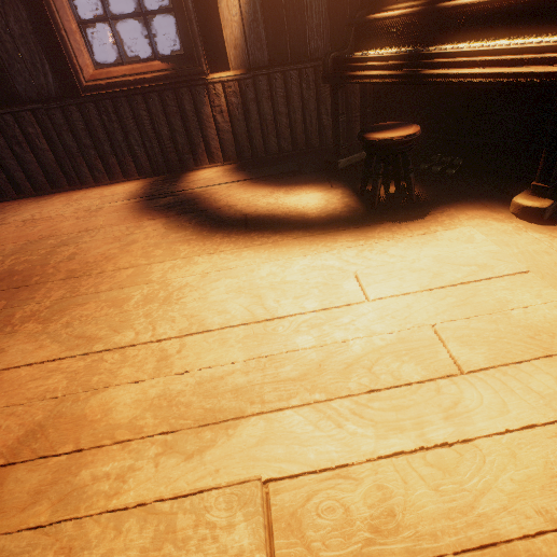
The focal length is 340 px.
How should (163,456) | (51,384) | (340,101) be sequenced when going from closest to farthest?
1. (163,456)
2. (51,384)
3. (340,101)

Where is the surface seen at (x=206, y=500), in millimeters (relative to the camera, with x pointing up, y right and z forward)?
(-630, -203, 997)

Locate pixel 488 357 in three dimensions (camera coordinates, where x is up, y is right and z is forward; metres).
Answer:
(-0.30, 0.79, 1.27)

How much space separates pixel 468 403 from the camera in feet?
3.72

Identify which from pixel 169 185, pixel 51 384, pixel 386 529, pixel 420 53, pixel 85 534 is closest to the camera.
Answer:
pixel 386 529

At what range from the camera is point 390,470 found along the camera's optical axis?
3.30 ft

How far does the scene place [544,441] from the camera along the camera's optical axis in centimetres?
100

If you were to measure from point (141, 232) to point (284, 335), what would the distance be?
1661 millimetres

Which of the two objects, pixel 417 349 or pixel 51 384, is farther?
pixel 51 384

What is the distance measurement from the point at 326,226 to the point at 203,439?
1.54 m

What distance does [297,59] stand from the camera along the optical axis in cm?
335

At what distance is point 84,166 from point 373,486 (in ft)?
13.0

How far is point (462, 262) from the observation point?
1768 mm

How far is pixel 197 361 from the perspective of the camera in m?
1.48

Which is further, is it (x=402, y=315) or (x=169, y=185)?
(x=169, y=185)

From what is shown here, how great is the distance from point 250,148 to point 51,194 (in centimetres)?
219

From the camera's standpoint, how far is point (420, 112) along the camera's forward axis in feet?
9.17

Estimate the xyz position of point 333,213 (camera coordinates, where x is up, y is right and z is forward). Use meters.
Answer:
(0.46, 0.40, 2.45)

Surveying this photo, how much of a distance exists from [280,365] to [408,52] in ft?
7.41

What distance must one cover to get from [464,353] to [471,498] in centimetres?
53

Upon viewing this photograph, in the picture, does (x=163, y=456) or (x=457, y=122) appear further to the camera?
(x=457, y=122)

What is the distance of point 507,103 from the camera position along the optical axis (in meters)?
2.27

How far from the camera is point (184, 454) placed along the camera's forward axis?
1.15 meters
